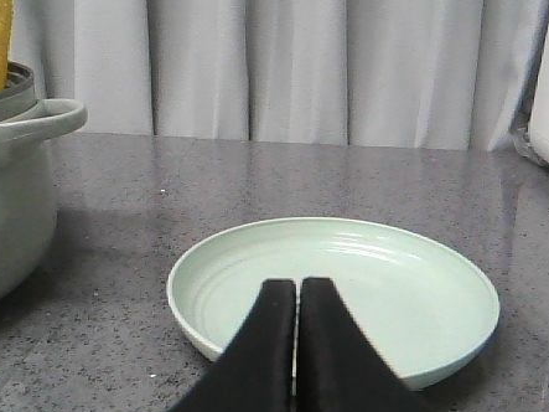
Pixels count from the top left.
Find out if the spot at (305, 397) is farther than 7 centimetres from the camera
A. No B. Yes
B
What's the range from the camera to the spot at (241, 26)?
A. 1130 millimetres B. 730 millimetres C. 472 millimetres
B
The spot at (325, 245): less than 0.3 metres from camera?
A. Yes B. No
B
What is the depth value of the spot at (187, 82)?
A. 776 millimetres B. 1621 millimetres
A
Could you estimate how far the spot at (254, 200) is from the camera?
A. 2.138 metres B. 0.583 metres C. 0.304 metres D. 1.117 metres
B
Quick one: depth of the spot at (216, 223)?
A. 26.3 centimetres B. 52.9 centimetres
B
